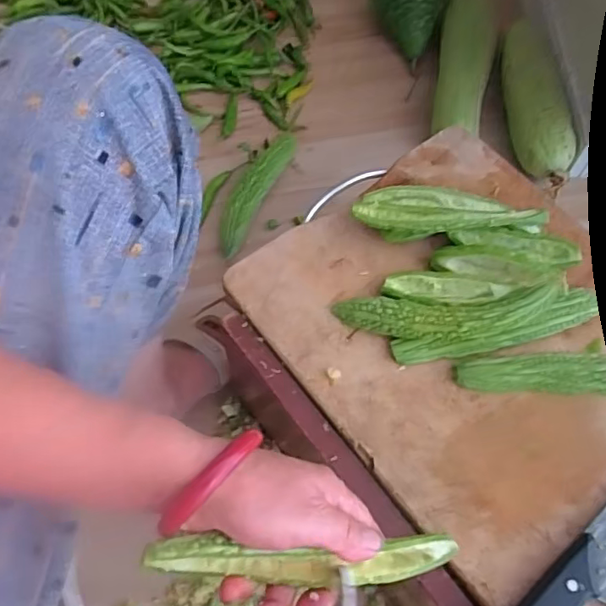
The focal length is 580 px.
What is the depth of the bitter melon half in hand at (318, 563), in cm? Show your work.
Endpoints: (142, 559), (449, 561)
True size: about 17.1 cm
Apparent size = sqrt((449 - 142)^2 + (561 - 559)^2) = 307 px
Distance = focal length * true size / apparent size = 580 * 17.1 / 307 = 32.3 cm
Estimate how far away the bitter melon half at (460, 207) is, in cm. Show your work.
Endpoints: (351, 209), (542, 210)
True size: about 17.0 cm
Apparent size = sqrt((542 - 351)^2 + (210 - 209)^2) = 191 px
Distance = focal length * true size / apparent size = 580 * 17.0 / 191 = 51.6 cm
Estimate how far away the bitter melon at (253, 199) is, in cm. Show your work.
Endpoints: (290, 134), (221, 251)
True size: about 19.5 cm
Apparent size = sqrt((290 - 221)^2 + (251 - 134)^2) = 136 px
Distance = focal length * true size / apparent size = 580 * 19.5 / 136 = 83.2 cm
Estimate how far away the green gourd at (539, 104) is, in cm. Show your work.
Endpoints: (518, 19), (555, 190)
True size: about 26.0 cm
Apparent size = sqrt((555 - 518)^2 + (190 - 19)^2) = 175 px
Distance = focal length * true size / apparent size = 580 * 26.0 / 175 = 86.2 cm
